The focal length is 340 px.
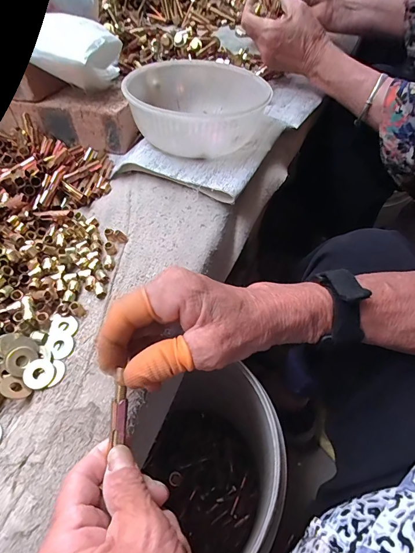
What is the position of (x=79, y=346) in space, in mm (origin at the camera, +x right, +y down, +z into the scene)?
(-102, 56, 273)

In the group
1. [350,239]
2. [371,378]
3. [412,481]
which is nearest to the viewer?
[412,481]

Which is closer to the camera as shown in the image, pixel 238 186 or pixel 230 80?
pixel 238 186

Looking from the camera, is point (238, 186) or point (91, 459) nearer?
point (91, 459)

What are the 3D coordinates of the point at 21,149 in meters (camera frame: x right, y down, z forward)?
(-0.204, -0.139, 0.375)

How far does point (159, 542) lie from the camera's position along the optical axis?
6.22 inches

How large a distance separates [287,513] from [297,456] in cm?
10.2

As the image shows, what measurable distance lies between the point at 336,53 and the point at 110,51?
0.29m

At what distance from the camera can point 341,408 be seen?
0.34m

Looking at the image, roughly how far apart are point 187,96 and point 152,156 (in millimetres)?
131

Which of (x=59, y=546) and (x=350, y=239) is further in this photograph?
(x=350, y=239)

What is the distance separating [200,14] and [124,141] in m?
0.48

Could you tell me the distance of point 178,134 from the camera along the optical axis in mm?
343

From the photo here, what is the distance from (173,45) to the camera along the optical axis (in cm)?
54.3

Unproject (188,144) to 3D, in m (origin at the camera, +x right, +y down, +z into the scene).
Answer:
(-0.019, -0.135, 0.352)

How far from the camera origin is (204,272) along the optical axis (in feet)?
1.08

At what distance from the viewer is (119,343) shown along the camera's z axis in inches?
8.14

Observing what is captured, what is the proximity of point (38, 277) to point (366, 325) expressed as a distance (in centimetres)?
27.6

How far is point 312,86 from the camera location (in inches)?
20.16

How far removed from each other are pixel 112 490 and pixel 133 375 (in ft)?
0.20

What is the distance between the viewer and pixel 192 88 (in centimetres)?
44.7

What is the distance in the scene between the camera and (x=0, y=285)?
0.28 meters

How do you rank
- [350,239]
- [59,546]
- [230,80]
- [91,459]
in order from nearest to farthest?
1. [59,546]
2. [91,459]
3. [350,239]
4. [230,80]
